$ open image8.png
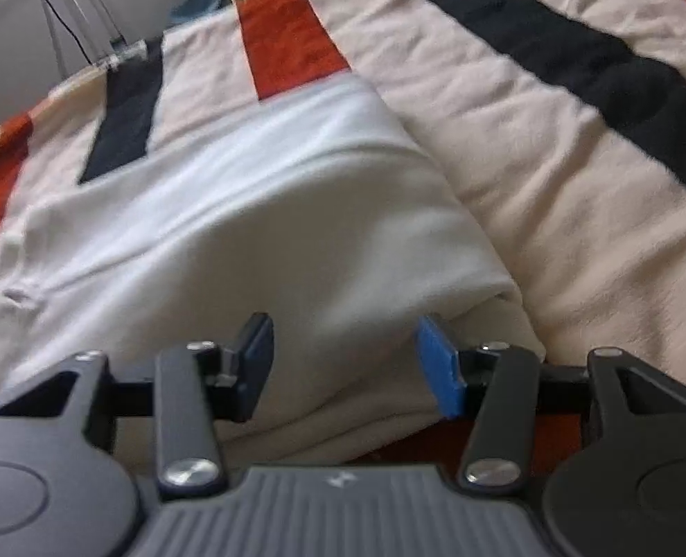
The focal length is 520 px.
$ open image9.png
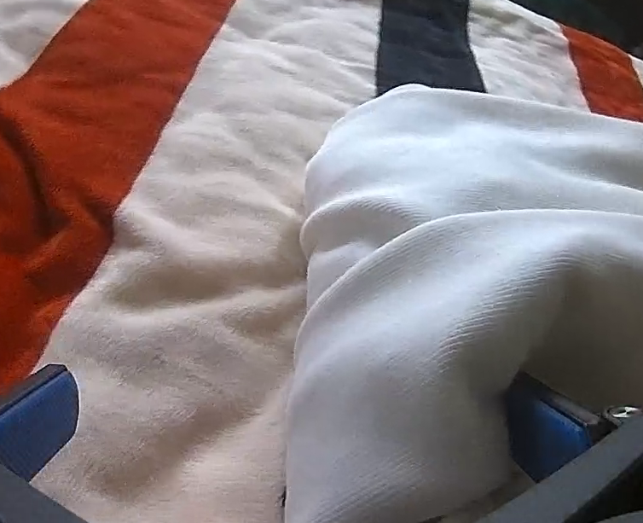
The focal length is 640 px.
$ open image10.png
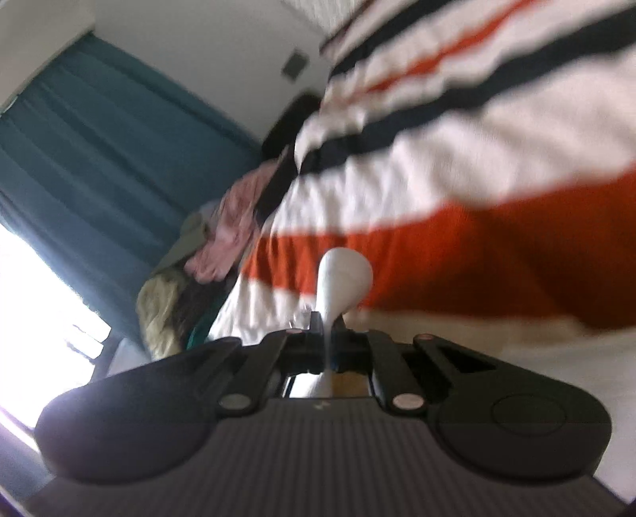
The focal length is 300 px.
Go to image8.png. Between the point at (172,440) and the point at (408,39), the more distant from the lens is the point at (408,39).
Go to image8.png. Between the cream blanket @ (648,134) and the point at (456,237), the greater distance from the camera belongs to the cream blanket @ (648,134).
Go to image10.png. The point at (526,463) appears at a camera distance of 3.2 cm.
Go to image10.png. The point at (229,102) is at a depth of 157.7 cm.
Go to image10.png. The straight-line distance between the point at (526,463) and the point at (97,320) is 185.3 cm.
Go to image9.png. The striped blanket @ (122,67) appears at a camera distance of 31.8 cm.
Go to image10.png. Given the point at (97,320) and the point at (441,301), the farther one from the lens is the point at (97,320).
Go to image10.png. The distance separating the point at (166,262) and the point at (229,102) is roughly 101.5 cm.
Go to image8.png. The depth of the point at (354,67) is 42.8 cm.
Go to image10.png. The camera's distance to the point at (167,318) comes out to 107.5 cm.
